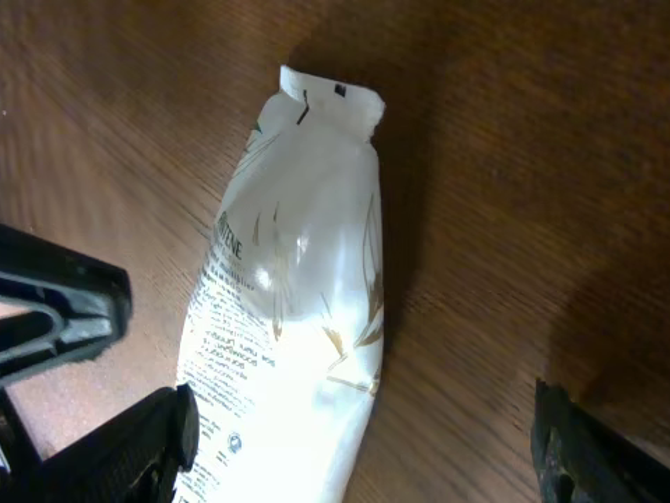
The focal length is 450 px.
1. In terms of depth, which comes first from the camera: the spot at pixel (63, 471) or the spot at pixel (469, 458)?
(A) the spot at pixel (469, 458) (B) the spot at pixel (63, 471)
B
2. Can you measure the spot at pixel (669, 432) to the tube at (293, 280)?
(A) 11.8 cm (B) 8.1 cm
B
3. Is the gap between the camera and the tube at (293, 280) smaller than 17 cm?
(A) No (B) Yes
B
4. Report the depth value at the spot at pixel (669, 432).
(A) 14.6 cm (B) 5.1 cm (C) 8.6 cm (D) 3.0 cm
C
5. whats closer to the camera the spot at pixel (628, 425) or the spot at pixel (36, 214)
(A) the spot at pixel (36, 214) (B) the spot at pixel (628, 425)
B
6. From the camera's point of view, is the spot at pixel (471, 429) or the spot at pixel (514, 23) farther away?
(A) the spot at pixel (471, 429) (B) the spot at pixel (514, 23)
A
